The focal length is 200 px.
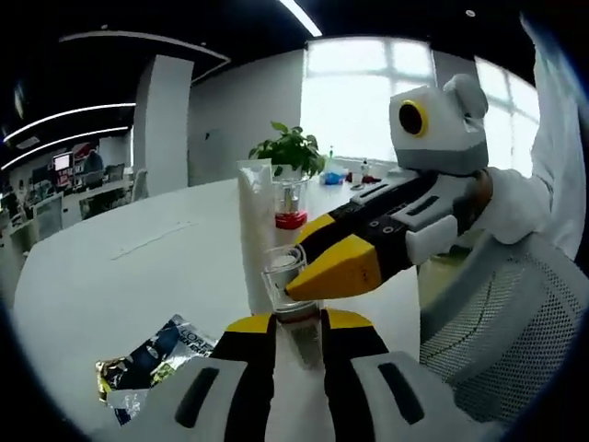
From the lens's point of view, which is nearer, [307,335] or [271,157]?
[307,335]

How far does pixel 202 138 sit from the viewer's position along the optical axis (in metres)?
3.102

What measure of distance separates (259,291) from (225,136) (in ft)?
10.855

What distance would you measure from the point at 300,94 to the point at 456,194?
107.76 inches

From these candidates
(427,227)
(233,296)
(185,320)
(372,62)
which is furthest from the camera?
(372,62)

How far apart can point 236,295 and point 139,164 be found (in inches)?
121.29

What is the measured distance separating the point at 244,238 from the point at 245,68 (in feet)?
11.534

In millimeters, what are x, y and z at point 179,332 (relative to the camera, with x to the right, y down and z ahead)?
(-144, 134, 173)

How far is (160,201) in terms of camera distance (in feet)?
2.480

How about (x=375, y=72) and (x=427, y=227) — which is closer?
(x=427, y=227)

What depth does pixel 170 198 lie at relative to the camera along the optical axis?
2.635 feet

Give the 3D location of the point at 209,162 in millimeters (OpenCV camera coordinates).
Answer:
(-1635, -1066, 3170)

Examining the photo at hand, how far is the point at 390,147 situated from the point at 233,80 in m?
2.739

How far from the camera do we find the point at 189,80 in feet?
7.035

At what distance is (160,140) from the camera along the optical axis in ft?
6.950

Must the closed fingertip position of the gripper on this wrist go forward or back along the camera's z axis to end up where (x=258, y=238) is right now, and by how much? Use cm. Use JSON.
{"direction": "forward", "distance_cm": 2.7}

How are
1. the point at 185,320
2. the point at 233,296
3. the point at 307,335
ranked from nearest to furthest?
the point at 307,335
the point at 185,320
the point at 233,296

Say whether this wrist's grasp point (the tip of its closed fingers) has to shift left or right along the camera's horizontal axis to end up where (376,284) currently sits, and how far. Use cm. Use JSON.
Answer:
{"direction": "right", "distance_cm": 4.2}

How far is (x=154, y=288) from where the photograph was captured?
0.797 feet

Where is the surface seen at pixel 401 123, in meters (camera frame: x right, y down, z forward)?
(0.077, -0.073, 0.119)

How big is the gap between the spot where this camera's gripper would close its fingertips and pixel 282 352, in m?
0.109

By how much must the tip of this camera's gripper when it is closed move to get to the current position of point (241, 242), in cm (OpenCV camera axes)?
(-4.4, -3.3, 2.9)

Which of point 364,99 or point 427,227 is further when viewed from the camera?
point 364,99

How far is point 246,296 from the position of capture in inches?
10.33

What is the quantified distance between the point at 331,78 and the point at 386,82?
0.705m

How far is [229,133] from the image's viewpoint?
2.839 m

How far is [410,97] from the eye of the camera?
0.099m
